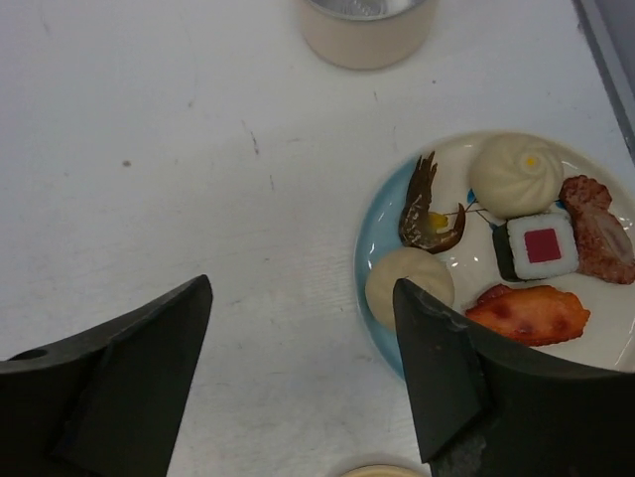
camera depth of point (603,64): 0.307 meters.
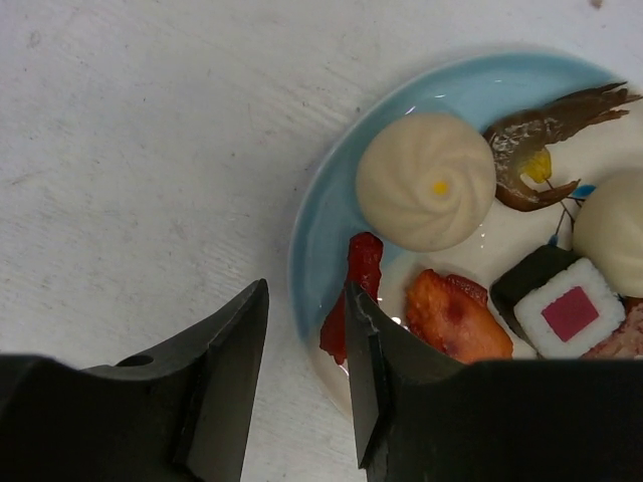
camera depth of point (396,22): 0.177 meters.
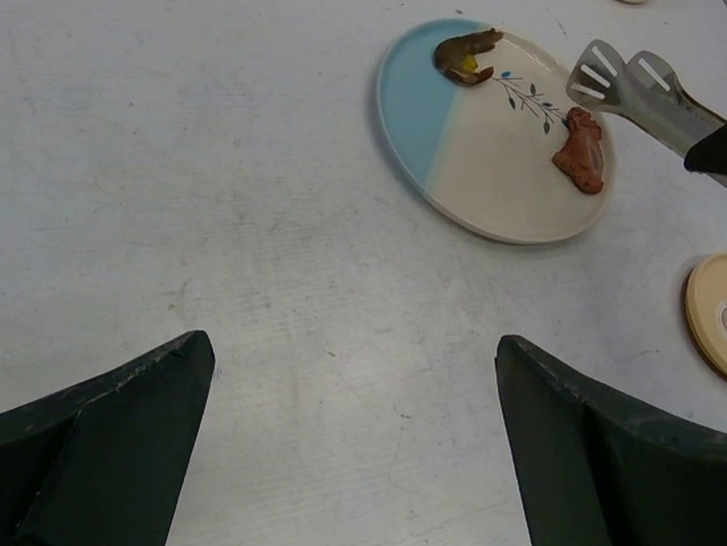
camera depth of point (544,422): 0.106 meters.
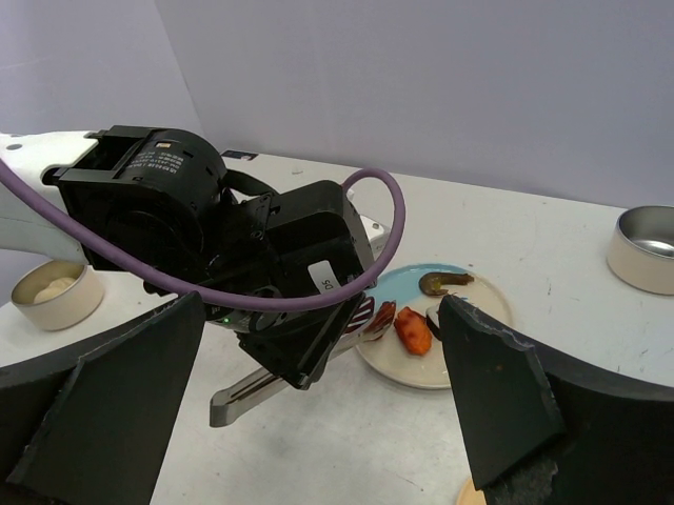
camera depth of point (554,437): 0.072 meters.
